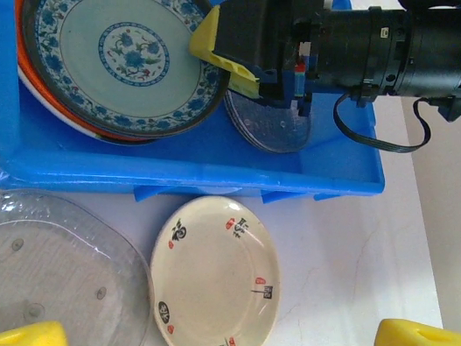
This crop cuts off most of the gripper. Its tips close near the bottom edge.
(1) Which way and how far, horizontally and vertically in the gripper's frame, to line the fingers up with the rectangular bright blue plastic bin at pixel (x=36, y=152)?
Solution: left 81 mm and up 29 mm
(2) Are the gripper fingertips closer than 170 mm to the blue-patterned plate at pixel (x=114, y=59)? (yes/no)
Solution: no
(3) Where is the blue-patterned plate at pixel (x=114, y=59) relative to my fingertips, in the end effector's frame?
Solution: left 80 mm, up 62 mm and forward 217 mm
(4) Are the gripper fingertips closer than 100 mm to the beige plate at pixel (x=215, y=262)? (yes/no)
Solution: no
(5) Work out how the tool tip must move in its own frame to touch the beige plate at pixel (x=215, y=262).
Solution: left 2 mm, down 114 mm and forward 203 mm
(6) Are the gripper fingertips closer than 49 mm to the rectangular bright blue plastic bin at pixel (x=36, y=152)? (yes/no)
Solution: no
